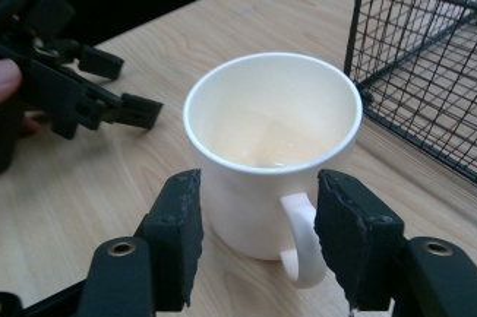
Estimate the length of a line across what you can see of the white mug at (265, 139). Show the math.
Real size ≈ 11.2 cm
Edges: (240, 251), (286, 53)
Apparent size = √((286 - 240)² + (251 - 53)²) = 203 px
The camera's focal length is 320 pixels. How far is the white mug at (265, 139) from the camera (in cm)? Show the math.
Distance from the camera = focal length · real size / apparent size = 320 · 11.2 / 203 = 17.7 cm
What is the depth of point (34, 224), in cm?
23.1
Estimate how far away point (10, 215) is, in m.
0.239
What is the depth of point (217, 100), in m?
0.175
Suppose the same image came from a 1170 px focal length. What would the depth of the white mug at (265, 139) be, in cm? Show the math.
Distance from the camera = focal length · real size / apparent size = 1170 · 11.2 / 203 = 64.6 cm
